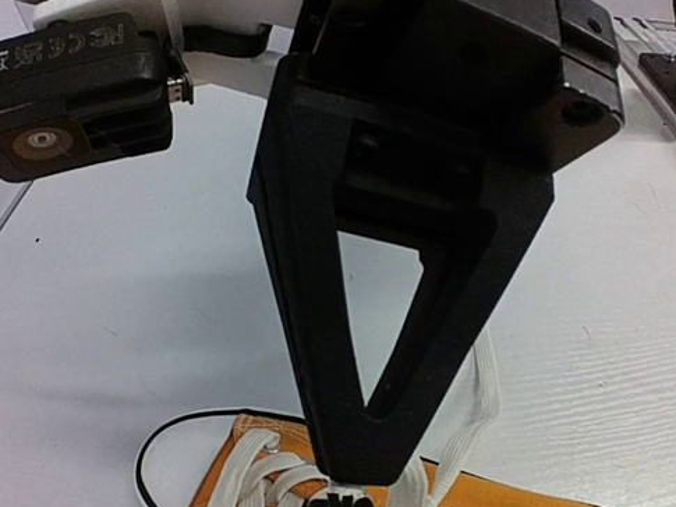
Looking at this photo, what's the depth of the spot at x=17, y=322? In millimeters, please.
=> About 344 millimeters
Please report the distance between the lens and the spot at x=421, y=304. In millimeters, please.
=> About 112 millimeters
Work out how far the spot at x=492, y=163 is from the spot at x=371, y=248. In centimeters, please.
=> About 22.7 centimeters
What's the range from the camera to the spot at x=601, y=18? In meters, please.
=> About 0.083 meters
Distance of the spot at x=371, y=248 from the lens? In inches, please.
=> About 12.8 inches
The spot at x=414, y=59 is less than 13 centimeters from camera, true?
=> Yes
